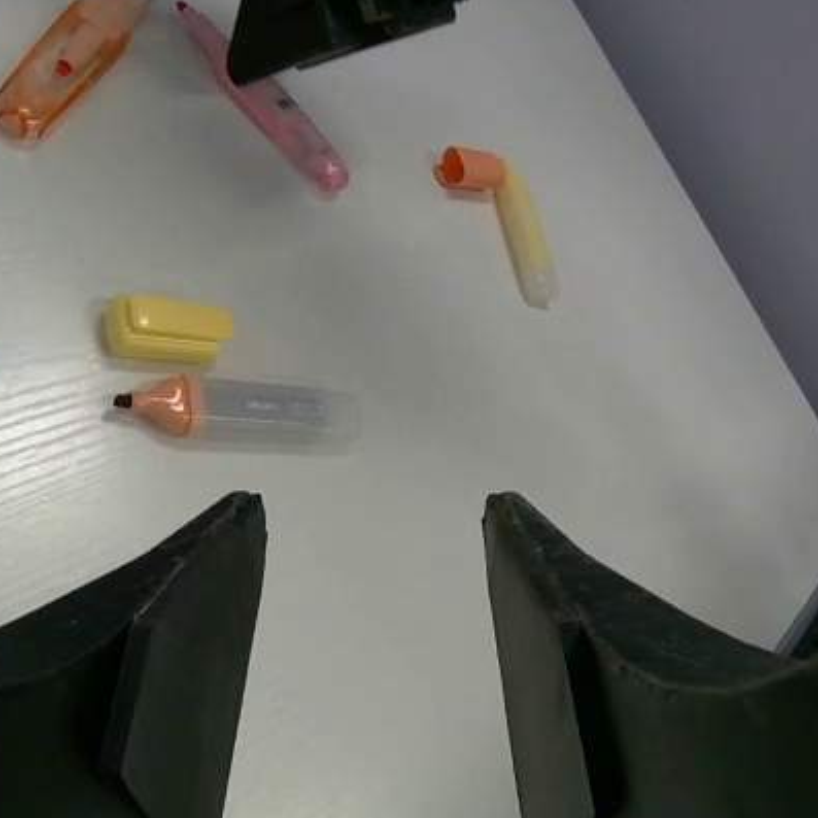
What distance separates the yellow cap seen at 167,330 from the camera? Looks like 29.2 cm.
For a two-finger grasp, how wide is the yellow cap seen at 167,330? Roughly 2.4 cm.
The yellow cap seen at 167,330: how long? 4.7 cm or so.
